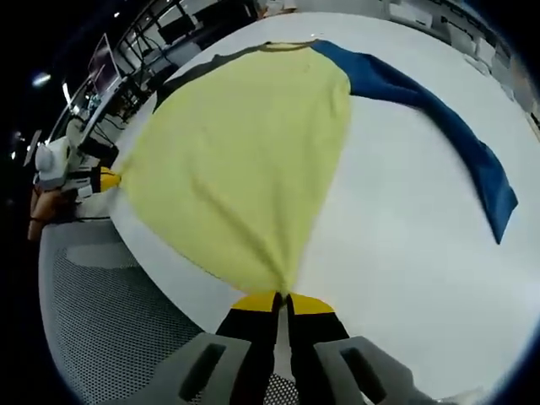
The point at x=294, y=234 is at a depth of 13 centimeters.
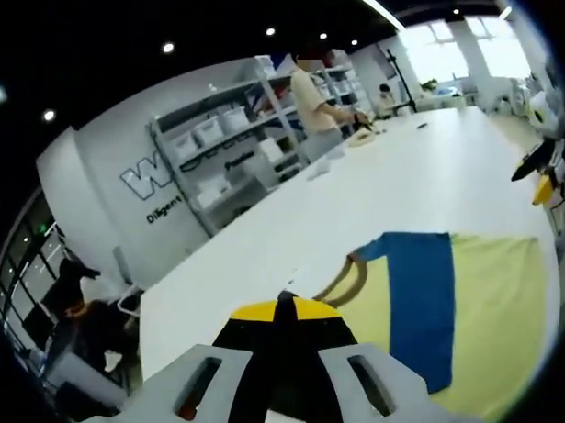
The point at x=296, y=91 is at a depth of 137 centimeters.
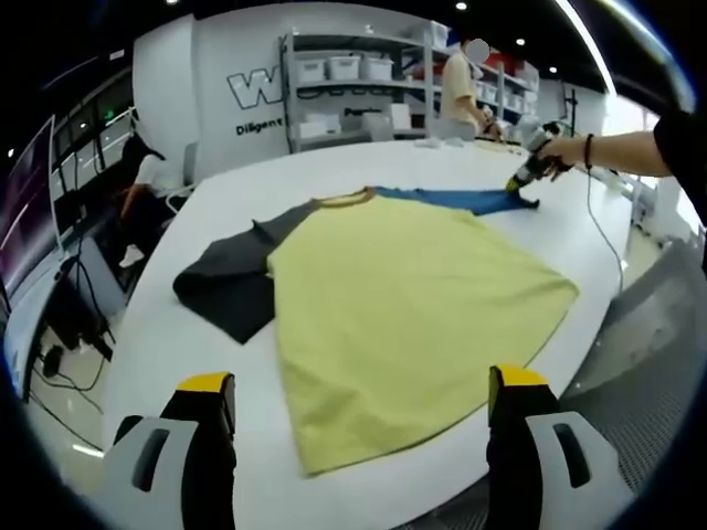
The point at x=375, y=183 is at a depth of 55 centimeters.
